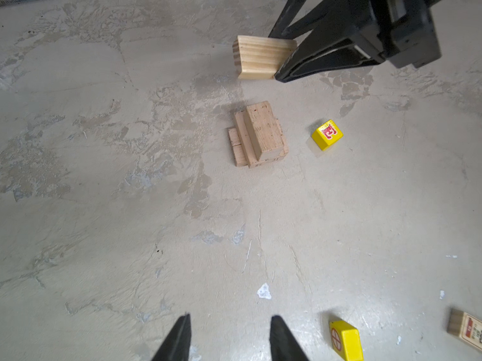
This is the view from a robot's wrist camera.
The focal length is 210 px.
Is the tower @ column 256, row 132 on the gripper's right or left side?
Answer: Looks like right.
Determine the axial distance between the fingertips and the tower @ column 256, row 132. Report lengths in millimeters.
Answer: 194 mm forward.
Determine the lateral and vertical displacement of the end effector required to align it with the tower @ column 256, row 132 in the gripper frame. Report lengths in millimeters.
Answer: It's 34 mm right and 25 mm up in the gripper's frame.
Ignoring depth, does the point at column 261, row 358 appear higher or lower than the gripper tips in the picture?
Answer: The point at column 261, row 358 is lower in the picture.
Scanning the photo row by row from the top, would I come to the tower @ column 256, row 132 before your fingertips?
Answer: Yes.
